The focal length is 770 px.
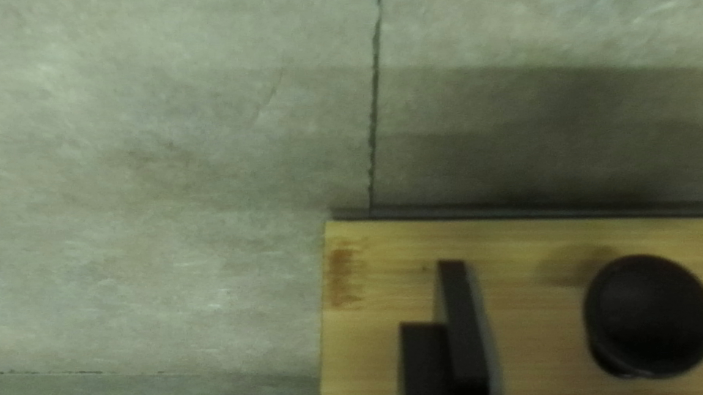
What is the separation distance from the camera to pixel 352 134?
0.200 m

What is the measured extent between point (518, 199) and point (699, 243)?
0.166 ft

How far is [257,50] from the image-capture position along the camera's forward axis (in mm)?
174

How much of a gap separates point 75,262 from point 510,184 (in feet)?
0.483

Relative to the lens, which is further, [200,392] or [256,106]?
[200,392]

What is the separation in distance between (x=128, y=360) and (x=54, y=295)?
0.253 ft

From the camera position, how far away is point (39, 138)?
20.3 centimetres

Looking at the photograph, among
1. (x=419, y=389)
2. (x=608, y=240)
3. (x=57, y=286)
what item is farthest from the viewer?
(x=57, y=286)

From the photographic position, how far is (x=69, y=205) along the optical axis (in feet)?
0.759

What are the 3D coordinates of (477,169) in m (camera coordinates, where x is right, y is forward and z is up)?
(0.034, 0.214, 0.007)

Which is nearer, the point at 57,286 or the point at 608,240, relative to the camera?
the point at 608,240

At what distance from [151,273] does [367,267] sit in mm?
99

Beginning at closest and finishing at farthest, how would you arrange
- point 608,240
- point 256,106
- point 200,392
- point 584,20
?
point 584,20 < point 256,106 < point 608,240 < point 200,392

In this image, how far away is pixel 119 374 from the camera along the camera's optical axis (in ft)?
1.221

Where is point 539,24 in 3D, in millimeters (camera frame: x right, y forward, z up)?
(39, 166, 36)

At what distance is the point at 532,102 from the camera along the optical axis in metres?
0.189

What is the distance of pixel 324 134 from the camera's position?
0.655 feet

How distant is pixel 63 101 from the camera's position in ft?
0.621

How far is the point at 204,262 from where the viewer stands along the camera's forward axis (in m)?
0.265

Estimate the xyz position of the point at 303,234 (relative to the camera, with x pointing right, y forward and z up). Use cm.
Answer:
(-1.5, 24.6, -1.2)

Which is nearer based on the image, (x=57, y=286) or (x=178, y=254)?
(x=178, y=254)

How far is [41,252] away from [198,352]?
106 mm
